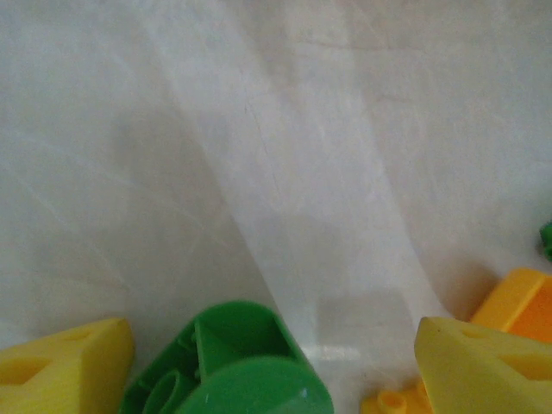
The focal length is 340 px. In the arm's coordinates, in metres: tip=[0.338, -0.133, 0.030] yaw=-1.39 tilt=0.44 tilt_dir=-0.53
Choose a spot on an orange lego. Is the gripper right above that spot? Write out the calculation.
Orange lego: at (517, 302)
Going straight down, the gripper lands at: (273, 336)
Gap right in the image ~ 0.075 m
Gap up in the image ~ 0.005 m
Image right, in the arm's axes = (cos(yaw), sin(yaw)) = (cos(-1.39), sin(-1.39)) = (0.180, -0.984)
Image up, in the arm's axes = (-sin(yaw), cos(yaw)) = (0.984, 0.180)
Move = gap right * image right + gap up * image up = 0.075 * (0.180, -0.984) + 0.005 * (0.984, 0.180) = (0.018, -0.073) m
Goal = tip + move = (0.338, -0.133) + (0.018, -0.073) = (0.356, -0.206) m
Length of the move = sqrt(0.018**2 + (-0.073)**2) = 0.075 m
Lined up (within 0.02 m)? 0.075 >= 0.02, so no
